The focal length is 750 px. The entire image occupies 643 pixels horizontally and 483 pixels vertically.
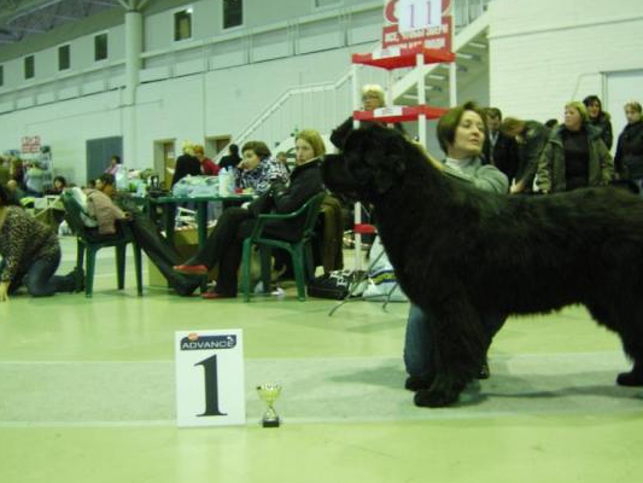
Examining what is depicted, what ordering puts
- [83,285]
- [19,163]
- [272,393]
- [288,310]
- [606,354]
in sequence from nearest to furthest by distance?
[272,393]
[606,354]
[288,310]
[83,285]
[19,163]

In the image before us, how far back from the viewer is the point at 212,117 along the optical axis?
18.9 m

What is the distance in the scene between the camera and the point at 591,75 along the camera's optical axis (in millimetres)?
10258

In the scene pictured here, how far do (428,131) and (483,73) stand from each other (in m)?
1.47

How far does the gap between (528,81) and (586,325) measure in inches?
262

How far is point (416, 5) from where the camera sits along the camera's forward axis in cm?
627

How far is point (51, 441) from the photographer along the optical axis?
2.70 metres

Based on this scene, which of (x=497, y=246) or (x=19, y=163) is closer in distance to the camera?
(x=497, y=246)

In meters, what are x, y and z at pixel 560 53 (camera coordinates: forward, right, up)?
(10.49, 3.33, 2.61)

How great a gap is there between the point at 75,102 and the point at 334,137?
22.4 meters

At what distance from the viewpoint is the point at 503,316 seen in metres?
3.34

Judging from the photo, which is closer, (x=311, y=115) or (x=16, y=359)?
(x=16, y=359)

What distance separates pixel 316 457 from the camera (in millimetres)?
2486

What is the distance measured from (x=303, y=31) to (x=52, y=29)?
13.3 metres

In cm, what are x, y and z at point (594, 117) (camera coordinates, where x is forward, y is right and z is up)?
(790, 286, 130)

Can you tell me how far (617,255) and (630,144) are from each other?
5.74 m

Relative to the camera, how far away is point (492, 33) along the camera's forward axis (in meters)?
11.1

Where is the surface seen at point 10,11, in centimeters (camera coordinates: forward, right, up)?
(2403, -990, 731)

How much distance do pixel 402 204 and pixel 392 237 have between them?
15cm

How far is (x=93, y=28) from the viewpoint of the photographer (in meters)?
23.5

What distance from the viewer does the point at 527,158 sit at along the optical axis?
7462 millimetres

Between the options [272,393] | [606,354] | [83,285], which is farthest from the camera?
[83,285]

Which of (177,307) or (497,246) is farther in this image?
(177,307)
